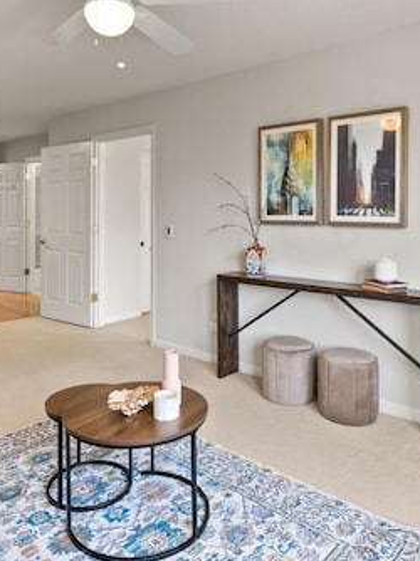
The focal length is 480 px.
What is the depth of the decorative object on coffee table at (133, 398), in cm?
203.3
